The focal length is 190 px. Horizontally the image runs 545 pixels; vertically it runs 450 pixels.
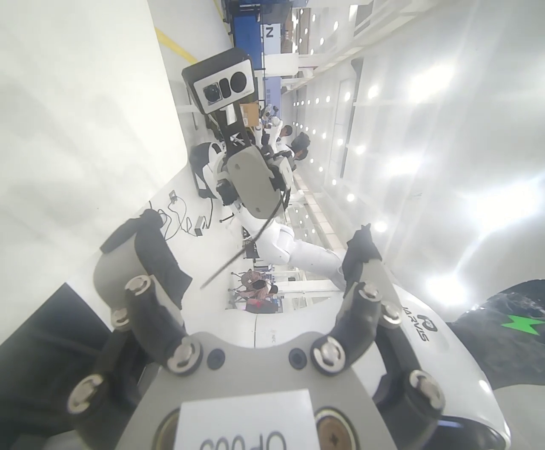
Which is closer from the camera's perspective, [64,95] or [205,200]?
[64,95]

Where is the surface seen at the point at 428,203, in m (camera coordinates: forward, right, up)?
(4.079, 3.565, 0.431)

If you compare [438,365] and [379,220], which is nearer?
[438,365]

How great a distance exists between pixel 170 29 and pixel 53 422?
2894mm

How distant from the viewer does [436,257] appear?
402.3 cm

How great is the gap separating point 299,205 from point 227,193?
7341 millimetres

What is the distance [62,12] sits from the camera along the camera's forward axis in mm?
253

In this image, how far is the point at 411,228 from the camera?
4.47 meters

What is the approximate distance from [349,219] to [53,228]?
278.27 inches

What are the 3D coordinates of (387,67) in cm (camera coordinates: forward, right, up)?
(482.6, 317.9, 396.1)

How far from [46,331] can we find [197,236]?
1.96m

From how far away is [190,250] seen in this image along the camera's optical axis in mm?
2242

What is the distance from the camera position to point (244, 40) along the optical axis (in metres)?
4.73

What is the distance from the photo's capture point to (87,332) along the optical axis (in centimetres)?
58.9

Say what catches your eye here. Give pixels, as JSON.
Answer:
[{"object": "zip tie", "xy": [239, 255]}]

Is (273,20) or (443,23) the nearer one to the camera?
(443,23)

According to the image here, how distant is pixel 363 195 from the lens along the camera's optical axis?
229.41 inches

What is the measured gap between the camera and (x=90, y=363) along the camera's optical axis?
0.56 m
